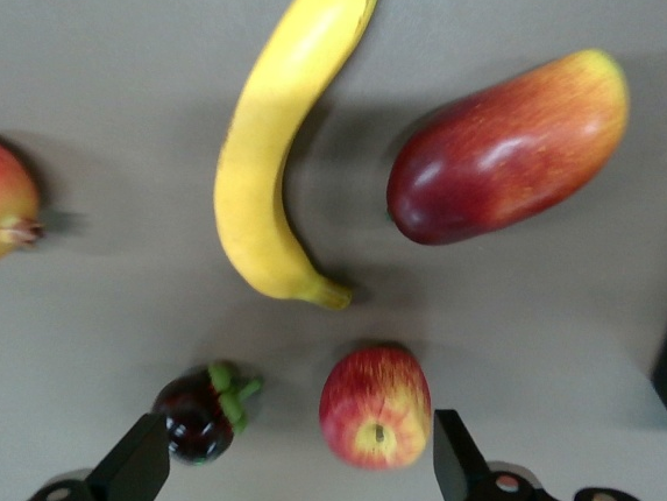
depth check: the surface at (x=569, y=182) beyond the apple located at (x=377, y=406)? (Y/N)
N
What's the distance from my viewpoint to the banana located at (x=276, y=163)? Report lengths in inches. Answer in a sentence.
In this image, the depth of the banana located at (x=276, y=163) is roughly 8.9in.
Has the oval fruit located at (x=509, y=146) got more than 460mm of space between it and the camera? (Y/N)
N
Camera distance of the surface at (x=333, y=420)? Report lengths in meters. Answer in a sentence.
The estimated depth of the surface at (x=333, y=420) from the camera is 0.268m.
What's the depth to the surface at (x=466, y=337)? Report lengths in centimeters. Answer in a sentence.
Looking through the camera, the surface at (x=466, y=337) is about 30.5cm away.
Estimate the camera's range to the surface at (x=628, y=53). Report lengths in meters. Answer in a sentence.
The surface at (x=628, y=53) is at a depth of 0.222m.
